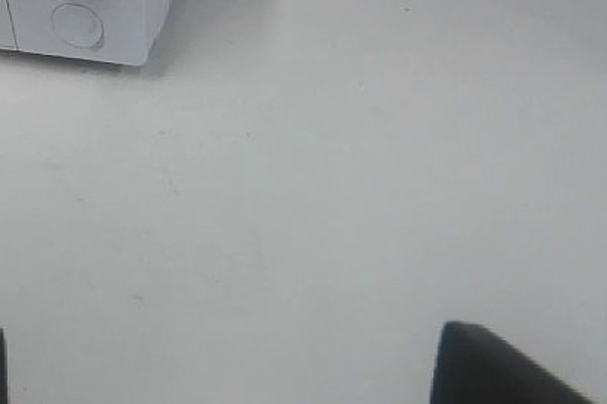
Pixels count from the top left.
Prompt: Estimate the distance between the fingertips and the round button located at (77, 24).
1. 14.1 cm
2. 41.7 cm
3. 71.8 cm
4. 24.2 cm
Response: 2

